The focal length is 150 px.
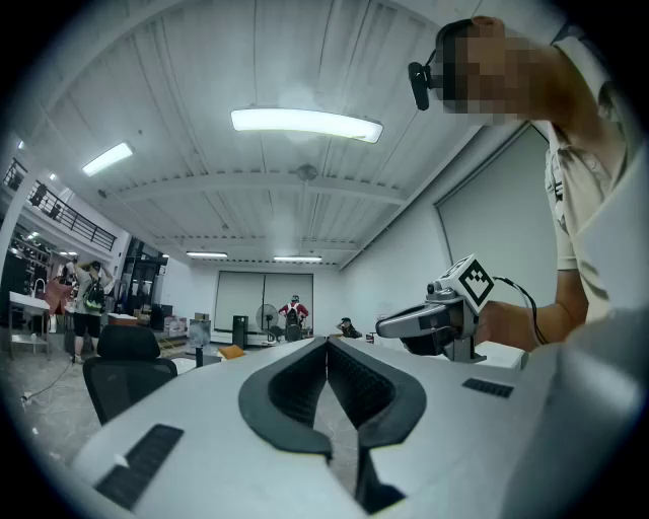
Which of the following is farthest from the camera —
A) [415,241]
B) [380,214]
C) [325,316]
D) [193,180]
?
[325,316]

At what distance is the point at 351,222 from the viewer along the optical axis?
10.085ft

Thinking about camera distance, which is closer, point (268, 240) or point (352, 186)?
point (352, 186)

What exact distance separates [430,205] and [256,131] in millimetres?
2406

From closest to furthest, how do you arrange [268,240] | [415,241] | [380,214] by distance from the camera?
1. [415,241]
2. [380,214]
3. [268,240]

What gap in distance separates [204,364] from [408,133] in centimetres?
299.9

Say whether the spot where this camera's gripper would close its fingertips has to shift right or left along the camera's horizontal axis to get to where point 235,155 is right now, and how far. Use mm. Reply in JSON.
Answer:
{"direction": "left", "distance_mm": 1072}

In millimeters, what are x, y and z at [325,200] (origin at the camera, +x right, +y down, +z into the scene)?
(1, -1014, 2396)

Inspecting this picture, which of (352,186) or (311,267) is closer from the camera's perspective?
(352,186)

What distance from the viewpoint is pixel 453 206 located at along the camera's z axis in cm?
160.3

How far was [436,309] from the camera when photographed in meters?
0.173

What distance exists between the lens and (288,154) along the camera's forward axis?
61.30 inches

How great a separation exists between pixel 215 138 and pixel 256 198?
1.103m

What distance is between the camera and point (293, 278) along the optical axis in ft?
17.814

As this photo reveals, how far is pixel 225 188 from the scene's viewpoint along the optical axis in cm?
170.4

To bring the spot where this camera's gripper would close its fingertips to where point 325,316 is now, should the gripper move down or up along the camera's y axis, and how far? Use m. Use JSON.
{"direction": "down", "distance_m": 1.812}

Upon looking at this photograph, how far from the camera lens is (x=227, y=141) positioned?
1.267 m

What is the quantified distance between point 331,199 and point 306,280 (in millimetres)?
3595

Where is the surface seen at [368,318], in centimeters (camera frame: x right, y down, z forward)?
(108.2, 140.2, 361.2)

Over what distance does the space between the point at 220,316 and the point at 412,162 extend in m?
6.450

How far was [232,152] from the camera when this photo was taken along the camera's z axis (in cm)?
141.7

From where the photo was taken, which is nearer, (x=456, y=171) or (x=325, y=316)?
(x=456, y=171)

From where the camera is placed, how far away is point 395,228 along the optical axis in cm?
274.8

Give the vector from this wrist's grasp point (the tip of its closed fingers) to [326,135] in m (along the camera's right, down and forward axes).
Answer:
(0.004, -1.387, 1.231)

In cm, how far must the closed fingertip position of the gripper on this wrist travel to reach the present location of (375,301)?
353.3

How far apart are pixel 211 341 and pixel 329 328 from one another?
4132 millimetres

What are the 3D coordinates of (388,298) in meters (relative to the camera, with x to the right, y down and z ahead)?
(1.268, 0.719, 2.881)
